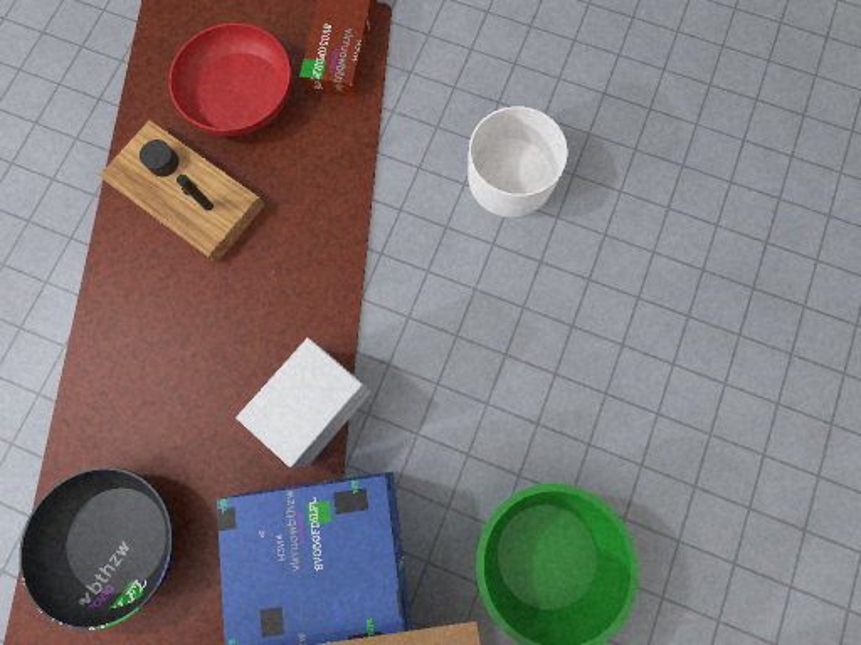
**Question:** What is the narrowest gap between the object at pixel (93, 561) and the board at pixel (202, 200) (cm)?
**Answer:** 15.2

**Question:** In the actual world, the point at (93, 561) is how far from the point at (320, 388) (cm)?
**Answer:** 19.4

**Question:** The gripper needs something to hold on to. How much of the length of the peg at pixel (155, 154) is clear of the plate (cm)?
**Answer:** 1.3

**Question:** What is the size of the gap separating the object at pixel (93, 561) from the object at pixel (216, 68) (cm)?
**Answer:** 24.4

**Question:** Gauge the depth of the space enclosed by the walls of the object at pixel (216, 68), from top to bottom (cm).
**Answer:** 1.8

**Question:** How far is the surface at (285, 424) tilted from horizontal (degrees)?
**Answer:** 0

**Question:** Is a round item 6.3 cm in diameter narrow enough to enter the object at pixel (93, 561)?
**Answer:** Yes.

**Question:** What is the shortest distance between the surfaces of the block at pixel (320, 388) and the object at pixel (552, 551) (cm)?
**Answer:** 11.0

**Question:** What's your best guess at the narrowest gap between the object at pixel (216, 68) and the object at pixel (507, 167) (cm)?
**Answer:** 14.4

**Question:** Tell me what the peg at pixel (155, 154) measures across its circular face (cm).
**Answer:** 2.3

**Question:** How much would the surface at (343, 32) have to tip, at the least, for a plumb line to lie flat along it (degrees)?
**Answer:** 90

